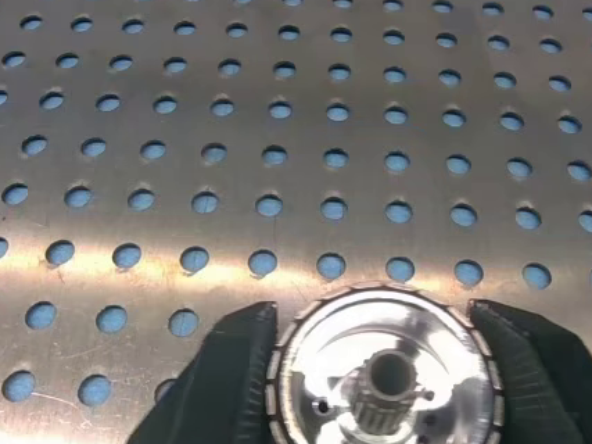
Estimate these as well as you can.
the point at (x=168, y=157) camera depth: 15 cm
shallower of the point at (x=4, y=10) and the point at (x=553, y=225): the point at (x=553, y=225)
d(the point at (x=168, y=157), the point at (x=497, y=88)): 10 cm
